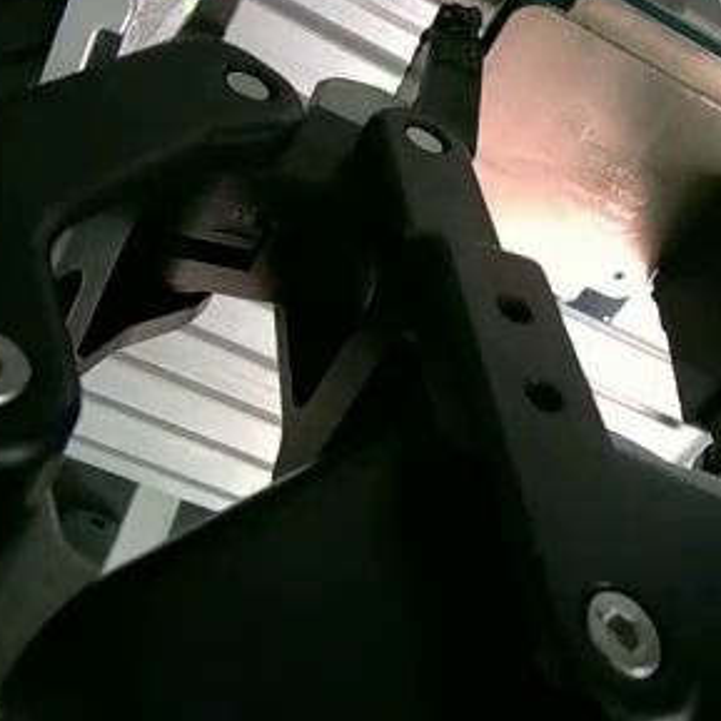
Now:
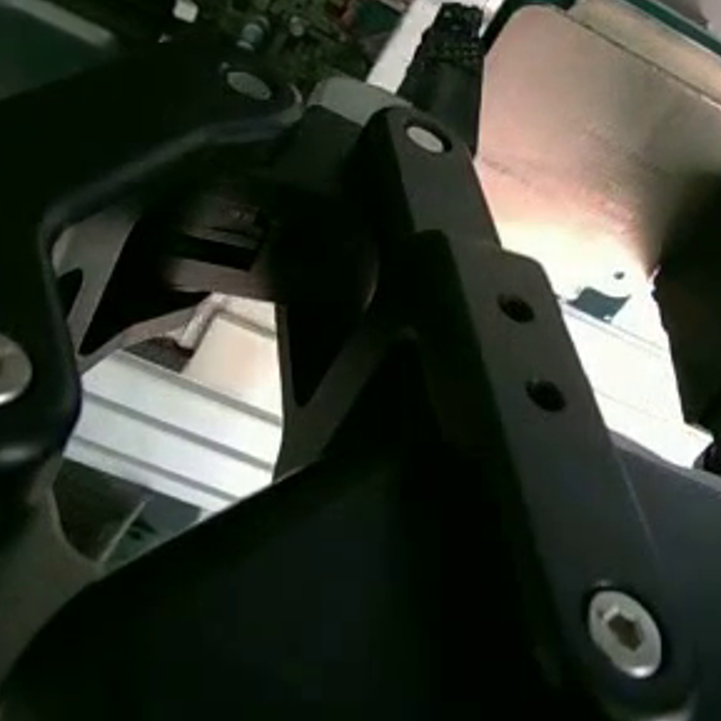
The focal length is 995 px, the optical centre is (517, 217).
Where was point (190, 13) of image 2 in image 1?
out of view
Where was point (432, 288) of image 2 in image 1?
on the gripper
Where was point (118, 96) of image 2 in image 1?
on the gripper
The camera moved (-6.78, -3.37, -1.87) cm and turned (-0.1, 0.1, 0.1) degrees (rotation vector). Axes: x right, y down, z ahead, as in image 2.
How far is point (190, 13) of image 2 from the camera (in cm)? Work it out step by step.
In image 1: out of view, so can't triangulate
Estimated depth ≈ 38.5 cm
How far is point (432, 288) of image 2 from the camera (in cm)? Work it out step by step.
In image 1: it moves with the camera, so can't triangulate
Estimated depth ≈ 8.7 cm
